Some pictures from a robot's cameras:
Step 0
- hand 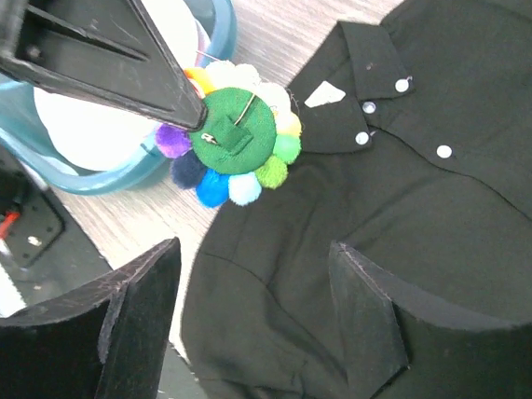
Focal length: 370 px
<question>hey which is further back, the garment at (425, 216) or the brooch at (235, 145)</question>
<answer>The garment.</answer>
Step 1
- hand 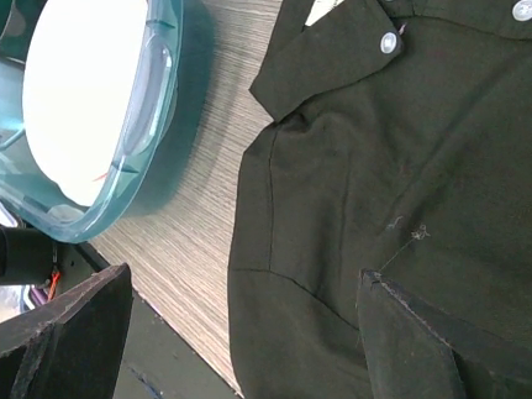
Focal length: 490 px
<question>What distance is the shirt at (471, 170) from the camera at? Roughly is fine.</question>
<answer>About 260 millimetres.</answer>
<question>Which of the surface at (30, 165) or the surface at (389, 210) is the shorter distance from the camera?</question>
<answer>The surface at (389, 210).</answer>
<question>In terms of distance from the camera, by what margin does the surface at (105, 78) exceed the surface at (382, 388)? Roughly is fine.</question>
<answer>About 322 millimetres.</answer>
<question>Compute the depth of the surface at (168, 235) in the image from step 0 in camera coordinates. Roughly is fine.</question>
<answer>About 375 millimetres.</answer>
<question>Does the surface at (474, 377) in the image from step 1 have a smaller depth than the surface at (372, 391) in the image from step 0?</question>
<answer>Yes.</answer>
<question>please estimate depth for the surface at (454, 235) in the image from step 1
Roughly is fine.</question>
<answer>About 262 millimetres.</answer>
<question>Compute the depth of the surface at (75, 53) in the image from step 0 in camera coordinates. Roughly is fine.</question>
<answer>About 159 millimetres.</answer>
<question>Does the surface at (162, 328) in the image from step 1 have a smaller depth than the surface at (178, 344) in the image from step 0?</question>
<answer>No.</answer>
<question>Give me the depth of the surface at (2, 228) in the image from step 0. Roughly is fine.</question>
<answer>About 428 millimetres.</answer>
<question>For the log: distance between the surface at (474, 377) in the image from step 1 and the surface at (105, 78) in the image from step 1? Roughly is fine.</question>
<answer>About 433 millimetres.</answer>
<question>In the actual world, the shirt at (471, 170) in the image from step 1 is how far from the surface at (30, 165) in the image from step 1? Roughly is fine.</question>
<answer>About 451 millimetres.</answer>
